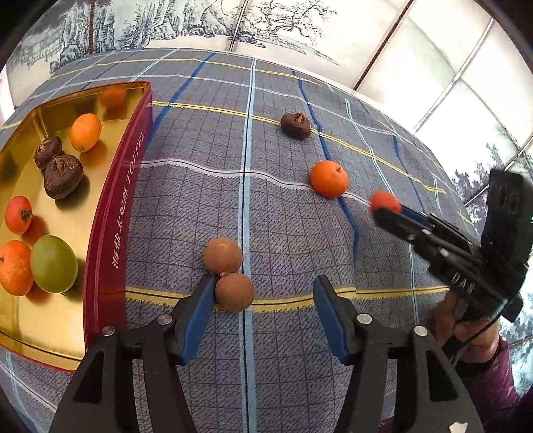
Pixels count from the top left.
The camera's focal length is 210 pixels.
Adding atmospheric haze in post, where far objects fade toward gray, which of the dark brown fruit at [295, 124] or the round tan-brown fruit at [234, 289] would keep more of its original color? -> The round tan-brown fruit.
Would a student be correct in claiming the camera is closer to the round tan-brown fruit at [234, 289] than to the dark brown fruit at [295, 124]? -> Yes.
